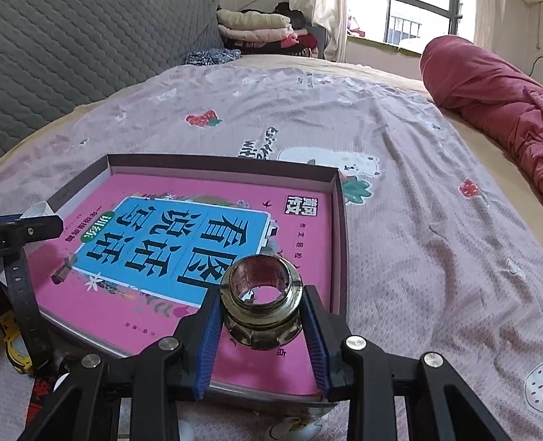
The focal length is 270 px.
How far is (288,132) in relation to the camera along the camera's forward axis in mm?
431

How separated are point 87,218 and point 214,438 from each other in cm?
24.8

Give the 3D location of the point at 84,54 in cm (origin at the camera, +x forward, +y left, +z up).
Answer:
(58.8, 62.5, 56.7)

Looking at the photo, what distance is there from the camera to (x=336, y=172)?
0.881 feet

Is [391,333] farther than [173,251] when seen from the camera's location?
No

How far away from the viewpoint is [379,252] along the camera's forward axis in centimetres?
21.9

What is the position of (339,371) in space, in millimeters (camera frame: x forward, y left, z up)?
(67, -20, -44)

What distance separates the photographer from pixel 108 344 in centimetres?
13.6

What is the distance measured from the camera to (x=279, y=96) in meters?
0.574

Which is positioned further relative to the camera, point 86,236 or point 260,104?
point 260,104

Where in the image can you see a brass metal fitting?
(263, 303)

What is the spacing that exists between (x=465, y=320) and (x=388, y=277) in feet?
0.263

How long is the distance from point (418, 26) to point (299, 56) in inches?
88.85

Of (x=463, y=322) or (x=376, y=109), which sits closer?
(x=463, y=322)

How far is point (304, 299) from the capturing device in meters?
0.105

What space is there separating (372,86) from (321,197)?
0.730m

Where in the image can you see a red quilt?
[532,139]

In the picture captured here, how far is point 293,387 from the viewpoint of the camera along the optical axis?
4.86 inches

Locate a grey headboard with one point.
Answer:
(29, 44)

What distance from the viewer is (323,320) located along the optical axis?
8.9 cm
